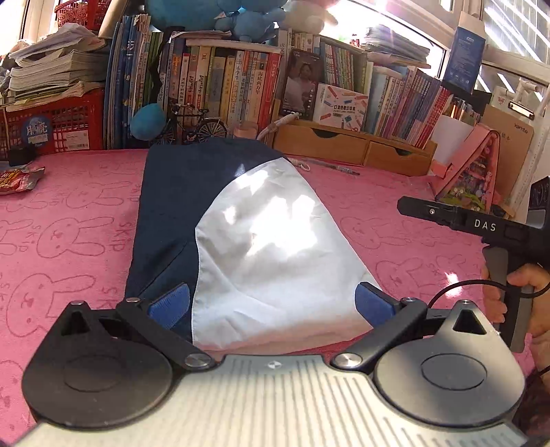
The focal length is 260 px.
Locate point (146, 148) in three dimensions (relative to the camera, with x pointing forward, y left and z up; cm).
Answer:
(48.5, 27.3, 16.1)

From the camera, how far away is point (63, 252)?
213 millimetres

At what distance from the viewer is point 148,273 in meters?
0.170

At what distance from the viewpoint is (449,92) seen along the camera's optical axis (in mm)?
568

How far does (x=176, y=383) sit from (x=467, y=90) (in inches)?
34.98

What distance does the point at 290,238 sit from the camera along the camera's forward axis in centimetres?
23.3

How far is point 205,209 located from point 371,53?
605mm

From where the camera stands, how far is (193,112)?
500mm

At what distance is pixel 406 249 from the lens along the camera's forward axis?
35.5 cm

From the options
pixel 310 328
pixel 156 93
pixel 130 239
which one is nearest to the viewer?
pixel 310 328

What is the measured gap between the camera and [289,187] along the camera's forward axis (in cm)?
31.2

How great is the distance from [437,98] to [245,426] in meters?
0.841

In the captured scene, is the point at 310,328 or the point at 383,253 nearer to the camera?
the point at 310,328

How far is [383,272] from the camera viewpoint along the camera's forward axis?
30.0 cm

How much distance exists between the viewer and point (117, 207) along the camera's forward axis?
299 mm

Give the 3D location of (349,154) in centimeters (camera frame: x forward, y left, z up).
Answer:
(60.3, -18.5, 16.9)

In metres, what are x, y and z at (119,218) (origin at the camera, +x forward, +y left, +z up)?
(0.282, 0.194, 0.006)

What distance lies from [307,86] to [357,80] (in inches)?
6.09

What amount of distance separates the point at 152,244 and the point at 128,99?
0.402 m

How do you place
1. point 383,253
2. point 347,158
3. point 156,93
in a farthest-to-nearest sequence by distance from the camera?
point 347,158, point 156,93, point 383,253

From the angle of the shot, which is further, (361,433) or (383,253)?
(383,253)

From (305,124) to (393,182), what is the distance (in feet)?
0.862

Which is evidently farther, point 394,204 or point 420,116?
point 420,116
